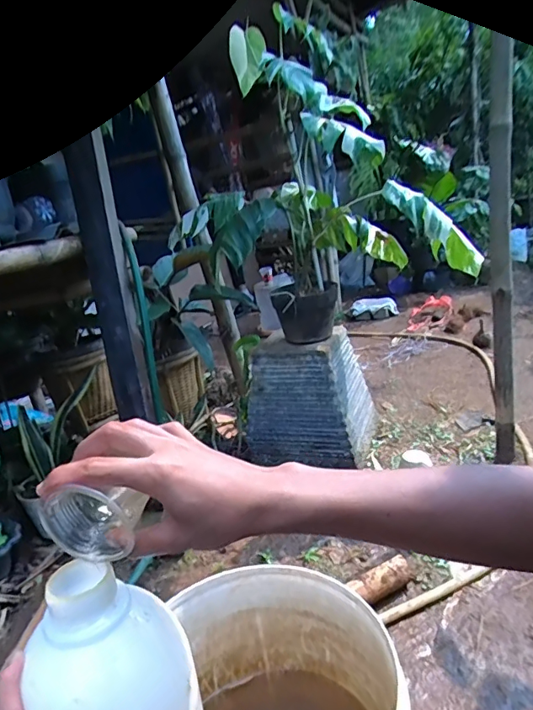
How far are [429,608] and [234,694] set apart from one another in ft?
1.728

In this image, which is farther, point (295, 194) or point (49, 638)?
point (295, 194)

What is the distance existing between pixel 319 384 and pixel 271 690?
0.932m

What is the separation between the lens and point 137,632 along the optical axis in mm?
345

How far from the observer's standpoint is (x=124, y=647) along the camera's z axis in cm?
33.9

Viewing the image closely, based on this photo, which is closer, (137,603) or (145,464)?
(145,464)

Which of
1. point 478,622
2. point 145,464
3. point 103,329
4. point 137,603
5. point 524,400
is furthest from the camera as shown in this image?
point 524,400

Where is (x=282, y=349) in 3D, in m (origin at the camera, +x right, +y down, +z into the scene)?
(0.052, -0.018, 1.561)

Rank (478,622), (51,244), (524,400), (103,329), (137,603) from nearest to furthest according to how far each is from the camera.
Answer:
(137,603)
(478,622)
(51,244)
(103,329)
(524,400)

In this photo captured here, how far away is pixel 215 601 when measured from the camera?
66.1 centimetres

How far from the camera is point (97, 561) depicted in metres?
0.345

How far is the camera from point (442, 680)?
858 millimetres

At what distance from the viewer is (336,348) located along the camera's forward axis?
156.0 cm

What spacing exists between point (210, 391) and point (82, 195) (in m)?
1.201

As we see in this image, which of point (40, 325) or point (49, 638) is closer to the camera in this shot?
point (49, 638)

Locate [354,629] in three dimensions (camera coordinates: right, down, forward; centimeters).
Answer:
(11.2, 35.2, 60.7)

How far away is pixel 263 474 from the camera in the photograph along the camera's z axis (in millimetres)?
345

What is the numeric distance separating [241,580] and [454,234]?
1.161 meters

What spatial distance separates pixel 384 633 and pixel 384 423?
52.78 inches

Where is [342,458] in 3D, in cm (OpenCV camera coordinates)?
(24.3, 33.1, 152.6)

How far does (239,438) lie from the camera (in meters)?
1.633

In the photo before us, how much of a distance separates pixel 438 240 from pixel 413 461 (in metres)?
0.653

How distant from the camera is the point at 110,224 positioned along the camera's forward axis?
1.242 m
